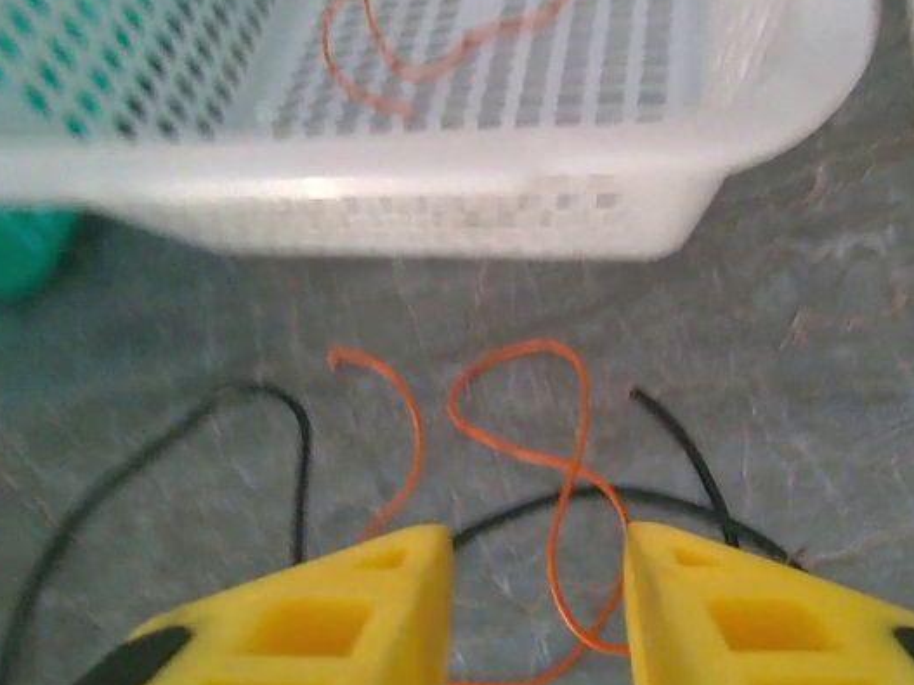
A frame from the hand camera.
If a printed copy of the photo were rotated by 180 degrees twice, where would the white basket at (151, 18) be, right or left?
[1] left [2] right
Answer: 1
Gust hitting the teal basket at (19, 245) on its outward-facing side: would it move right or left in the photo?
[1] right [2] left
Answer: 1
